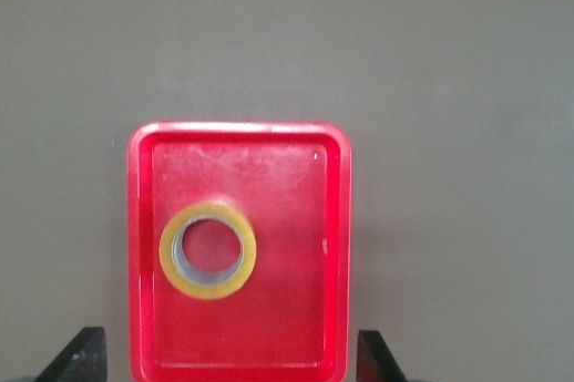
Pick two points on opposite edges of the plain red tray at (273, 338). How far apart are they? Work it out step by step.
Physical size ≈ 26.6 cm
Edge pixels: (130, 257), (348, 259)
Apparent size = sqrt((348 - 130)^2 + (259 - 257)^2) = 218 px
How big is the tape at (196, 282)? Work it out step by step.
Physical size ≈ 11.3 cm
Edge pixels: (207, 202), (207, 299)
Apparent size = 299 - 202 = 97 px
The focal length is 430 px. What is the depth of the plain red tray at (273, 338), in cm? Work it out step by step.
Distance from the camera = focal length * physical size / apparent size = 430 * 26.6 / 218 = 52.5 cm
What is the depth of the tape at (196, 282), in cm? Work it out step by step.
Distance from the camera = focal length * physical size / apparent size = 430 * 11.3 / 97 = 50.1 cm
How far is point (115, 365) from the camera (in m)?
0.551
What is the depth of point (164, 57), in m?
0.529
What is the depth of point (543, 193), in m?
0.549
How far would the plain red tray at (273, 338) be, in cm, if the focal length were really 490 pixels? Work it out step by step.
Distance from the camera = focal length * physical size / apparent size = 490 * 26.6 / 218 = 59.8 cm
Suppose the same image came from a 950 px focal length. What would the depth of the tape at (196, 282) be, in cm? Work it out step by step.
Distance from the camera = focal length * physical size / apparent size = 950 * 11.3 / 97 = 110.7 cm
